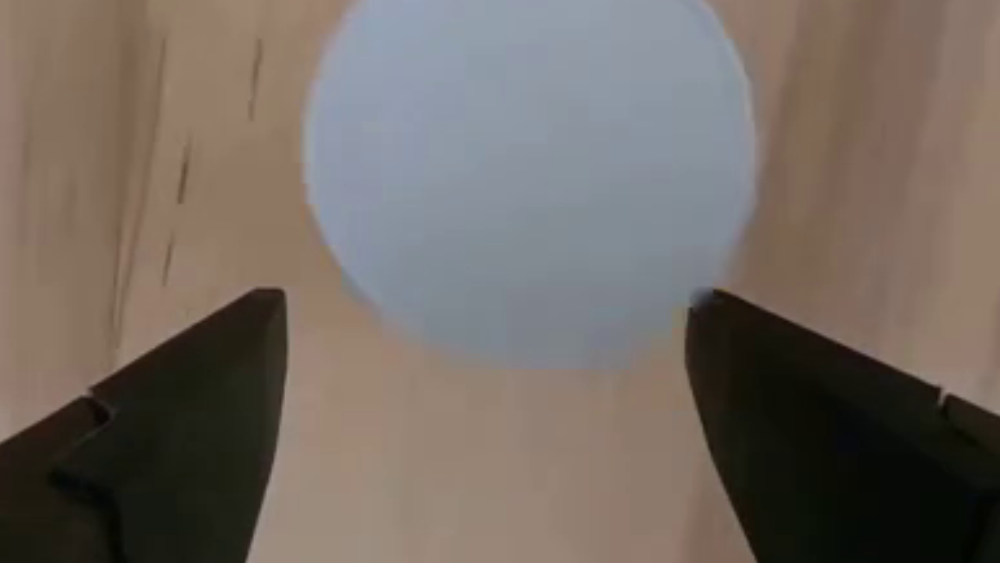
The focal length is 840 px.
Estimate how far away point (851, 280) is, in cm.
15.0
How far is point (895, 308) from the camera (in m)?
0.151
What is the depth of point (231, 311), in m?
0.096
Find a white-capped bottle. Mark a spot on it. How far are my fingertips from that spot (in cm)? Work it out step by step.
Where the fingertips would meet: at (503, 322), depth ≈ 10.9 cm
White-capped bottle: at (531, 138), depth ≈ 8.2 cm
Ahead = object depth − fingertip depth = 8.2 − 10.9 = -2.7 cm
Right of the fingertips ≈ 0.0 cm
Down from the fingertips ≈ -2.3 cm
Distance = √(ahead² + right² + down²) = √((-2.7)² + 0.0² + (-2.3)²) = 3.5 cm
